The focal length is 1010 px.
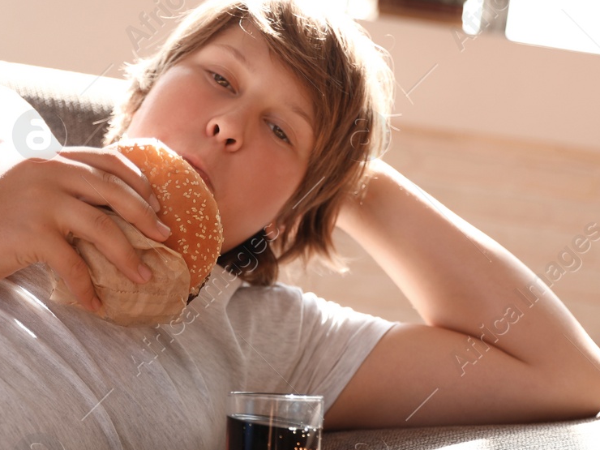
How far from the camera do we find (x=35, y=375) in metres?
1.06

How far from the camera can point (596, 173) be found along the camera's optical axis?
3120mm

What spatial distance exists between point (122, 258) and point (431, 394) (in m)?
0.52

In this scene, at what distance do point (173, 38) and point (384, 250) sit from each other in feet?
1.45

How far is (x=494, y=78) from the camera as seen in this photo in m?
3.00

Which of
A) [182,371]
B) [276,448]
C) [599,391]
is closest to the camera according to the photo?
[276,448]

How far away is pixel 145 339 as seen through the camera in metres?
1.21

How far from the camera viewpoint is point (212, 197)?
1.17 metres

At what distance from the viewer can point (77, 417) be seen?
105 centimetres

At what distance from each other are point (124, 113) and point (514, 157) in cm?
180

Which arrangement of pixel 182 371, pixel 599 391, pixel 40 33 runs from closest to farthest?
pixel 182 371, pixel 599 391, pixel 40 33

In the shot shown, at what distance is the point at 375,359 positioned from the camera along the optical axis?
141 cm

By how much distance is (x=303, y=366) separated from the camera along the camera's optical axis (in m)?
1.41

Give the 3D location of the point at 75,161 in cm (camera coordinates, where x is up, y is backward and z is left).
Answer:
(7, -109, 24)

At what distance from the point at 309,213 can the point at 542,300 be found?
36 centimetres

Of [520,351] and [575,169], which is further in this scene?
[575,169]

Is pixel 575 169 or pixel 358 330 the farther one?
pixel 575 169

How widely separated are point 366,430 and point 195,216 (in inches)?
16.1

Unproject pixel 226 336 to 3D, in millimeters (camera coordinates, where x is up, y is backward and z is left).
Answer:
(-148, -1333, 97)

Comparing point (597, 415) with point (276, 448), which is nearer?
point (276, 448)

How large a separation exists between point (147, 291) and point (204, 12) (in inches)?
20.4

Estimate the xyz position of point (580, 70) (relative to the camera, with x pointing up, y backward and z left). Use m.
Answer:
(0.44, -3.04, -0.80)

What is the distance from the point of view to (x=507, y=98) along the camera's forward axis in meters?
3.01
